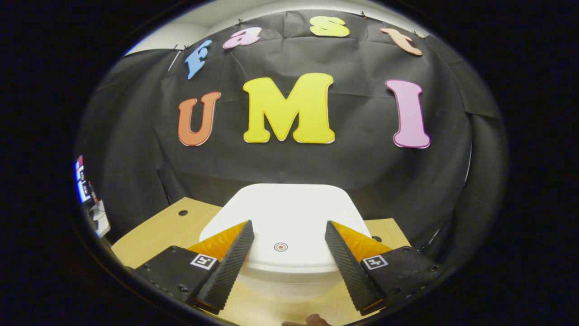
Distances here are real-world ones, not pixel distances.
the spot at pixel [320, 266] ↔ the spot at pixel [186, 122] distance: 81.9 cm
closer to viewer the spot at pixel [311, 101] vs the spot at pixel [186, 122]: The spot at pixel [311, 101]
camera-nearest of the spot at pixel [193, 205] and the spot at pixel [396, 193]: The spot at pixel [396, 193]
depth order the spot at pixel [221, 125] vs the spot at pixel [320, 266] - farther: The spot at pixel [221, 125]
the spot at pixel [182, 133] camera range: 57.5 cm
